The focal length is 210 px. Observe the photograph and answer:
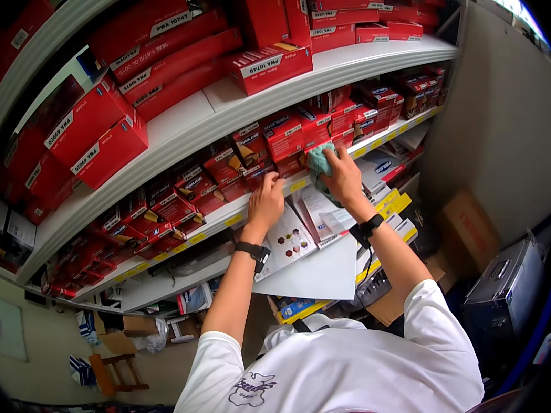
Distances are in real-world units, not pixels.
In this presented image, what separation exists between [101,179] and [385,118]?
752 mm

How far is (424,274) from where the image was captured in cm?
32.6

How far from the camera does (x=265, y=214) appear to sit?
50.8cm

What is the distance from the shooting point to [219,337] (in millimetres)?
317

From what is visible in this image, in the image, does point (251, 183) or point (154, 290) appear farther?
point (154, 290)

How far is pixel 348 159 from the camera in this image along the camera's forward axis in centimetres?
47.8

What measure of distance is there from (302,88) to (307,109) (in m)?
0.140

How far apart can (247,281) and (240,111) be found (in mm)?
343

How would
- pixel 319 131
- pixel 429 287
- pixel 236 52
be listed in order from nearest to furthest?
pixel 429 287
pixel 236 52
pixel 319 131

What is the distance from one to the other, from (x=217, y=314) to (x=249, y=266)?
13.2 cm

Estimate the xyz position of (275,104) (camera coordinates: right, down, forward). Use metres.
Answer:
(0.002, -0.183, 0.349)

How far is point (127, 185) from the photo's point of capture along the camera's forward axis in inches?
12.22

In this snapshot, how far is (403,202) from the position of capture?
834 mm

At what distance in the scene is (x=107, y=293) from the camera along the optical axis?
73.6cm

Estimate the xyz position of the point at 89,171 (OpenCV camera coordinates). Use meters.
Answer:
(-0.319, -0.057, 0.256)

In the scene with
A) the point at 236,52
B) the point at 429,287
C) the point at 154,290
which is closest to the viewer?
the point at 429,287

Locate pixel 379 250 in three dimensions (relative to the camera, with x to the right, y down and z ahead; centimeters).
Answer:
(22.5, 9.6, 40.9)

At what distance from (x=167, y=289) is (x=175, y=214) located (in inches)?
22.08

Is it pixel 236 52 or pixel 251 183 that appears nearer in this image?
pixel 236 52

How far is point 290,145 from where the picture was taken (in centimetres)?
47.8

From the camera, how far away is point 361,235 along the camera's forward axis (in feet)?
1.524

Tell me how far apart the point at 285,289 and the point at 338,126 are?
2.152 feet

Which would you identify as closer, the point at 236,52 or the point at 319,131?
the point at 236,52
